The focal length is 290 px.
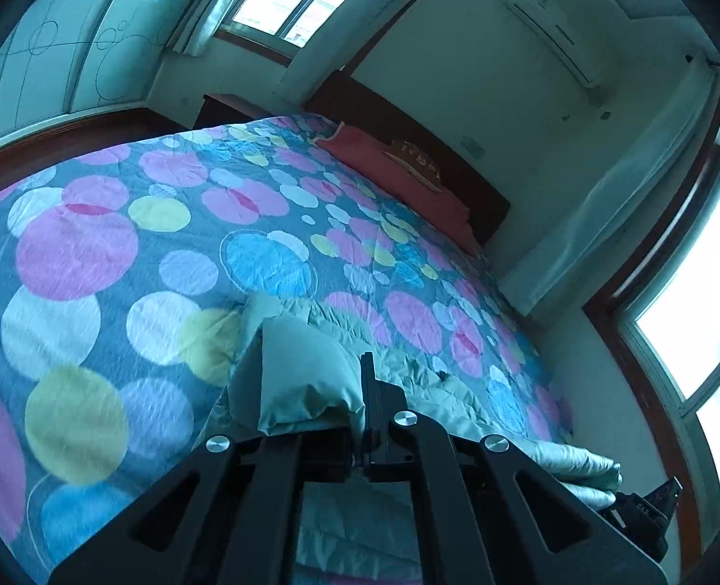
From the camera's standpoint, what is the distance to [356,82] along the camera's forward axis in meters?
1.409

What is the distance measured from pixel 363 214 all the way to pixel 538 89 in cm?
170.9

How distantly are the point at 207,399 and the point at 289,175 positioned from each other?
671 mm

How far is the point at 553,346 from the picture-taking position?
0.993 meters

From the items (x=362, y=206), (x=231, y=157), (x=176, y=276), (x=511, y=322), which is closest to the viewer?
(x=176, y=276)

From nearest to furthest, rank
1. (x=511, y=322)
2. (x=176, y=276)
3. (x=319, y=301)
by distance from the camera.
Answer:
(x=176, y=276) < (x=319, y=301) < (x=511, y=322)

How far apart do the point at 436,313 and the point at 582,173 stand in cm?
149.1

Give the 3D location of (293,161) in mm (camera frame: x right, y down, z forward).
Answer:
(-208, -413, 832)

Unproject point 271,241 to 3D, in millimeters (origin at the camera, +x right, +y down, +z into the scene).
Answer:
(-152, -88, 475)

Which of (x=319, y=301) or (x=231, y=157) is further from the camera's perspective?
(x=231, y=157)

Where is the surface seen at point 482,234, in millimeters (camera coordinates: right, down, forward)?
(845, -396, 1839)

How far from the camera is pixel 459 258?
122.7 cm

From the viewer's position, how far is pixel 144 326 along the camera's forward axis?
22.9 cm

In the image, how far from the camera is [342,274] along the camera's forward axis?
546mm

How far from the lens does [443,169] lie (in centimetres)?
165.0

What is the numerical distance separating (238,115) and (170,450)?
1643mm

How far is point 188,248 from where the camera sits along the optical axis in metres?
0.334

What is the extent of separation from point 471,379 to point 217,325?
0.506 metres

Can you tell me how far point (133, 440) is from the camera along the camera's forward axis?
6.24 inches

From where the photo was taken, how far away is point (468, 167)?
164.6 cm

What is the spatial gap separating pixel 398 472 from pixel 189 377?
0.243 metres

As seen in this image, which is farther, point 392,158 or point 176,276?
point 392,158

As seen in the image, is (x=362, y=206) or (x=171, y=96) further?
(x=171, y=96)
